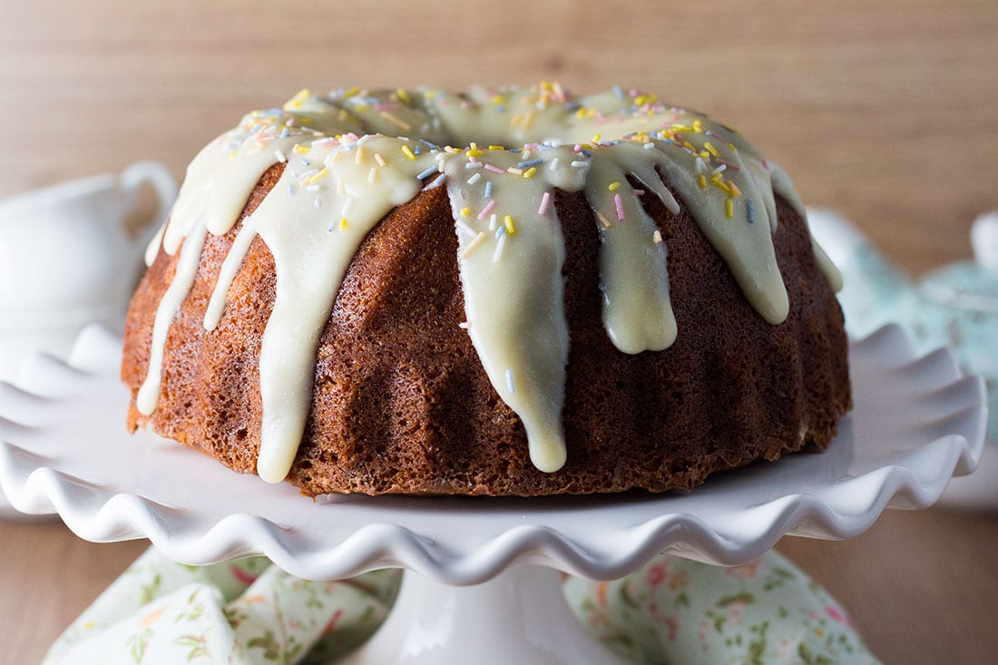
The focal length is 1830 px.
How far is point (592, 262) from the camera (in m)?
0.618
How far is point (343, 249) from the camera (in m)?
0.612
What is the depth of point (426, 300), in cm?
61.2
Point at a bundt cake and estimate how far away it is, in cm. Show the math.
Location: (486, 298)
Edges: (137, 294), (836, 304)
Apparent span = sqrt((836 - 137)^2 + (304 - 294)^2) = 699 px
Physical span ≈ 23.7 cm
Distance = focal length * physical span / apparent span = 1830 * 23.7 / 699 = 62.0 cm
